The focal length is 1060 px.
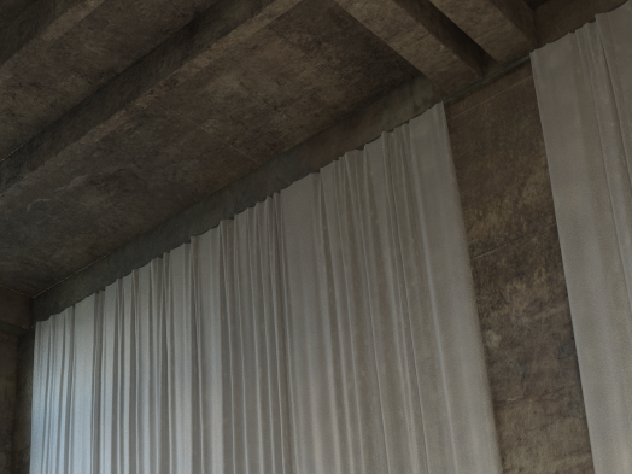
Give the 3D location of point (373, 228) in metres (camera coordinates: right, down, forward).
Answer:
(0.65, -0.08, 12.53)

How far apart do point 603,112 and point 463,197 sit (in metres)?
1.74

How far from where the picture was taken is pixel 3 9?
11.7 metres

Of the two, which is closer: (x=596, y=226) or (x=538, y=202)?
(x=596, y=226)

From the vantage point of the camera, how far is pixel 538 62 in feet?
38.9

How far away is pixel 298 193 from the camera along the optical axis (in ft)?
44.7

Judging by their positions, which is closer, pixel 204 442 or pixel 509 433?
pixel 509 433

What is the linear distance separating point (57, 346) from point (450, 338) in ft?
23.6

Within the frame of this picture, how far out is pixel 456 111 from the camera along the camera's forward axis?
41.4ft

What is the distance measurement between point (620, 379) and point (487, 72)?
421 cm

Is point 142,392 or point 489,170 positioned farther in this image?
point 142,392

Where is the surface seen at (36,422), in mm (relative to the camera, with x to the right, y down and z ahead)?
(-4249, 2794, 15680)

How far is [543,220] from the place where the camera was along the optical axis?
37.0ft

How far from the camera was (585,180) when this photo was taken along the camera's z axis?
1090 centimetres

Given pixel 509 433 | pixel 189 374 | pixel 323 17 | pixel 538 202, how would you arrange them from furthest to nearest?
pixel 189 374 > pixel 323 17 > pixel 538 202 > pixel 509 433

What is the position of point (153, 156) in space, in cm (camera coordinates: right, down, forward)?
(-214, -105, 1419)

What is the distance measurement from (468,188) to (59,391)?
7.04 metres

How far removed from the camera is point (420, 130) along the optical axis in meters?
12.6

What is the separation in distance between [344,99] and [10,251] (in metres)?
5.84

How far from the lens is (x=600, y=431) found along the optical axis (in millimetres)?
9744

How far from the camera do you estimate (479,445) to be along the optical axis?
10.5 meters

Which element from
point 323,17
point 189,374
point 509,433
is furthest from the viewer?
point 189,374

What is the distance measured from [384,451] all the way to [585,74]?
437cm
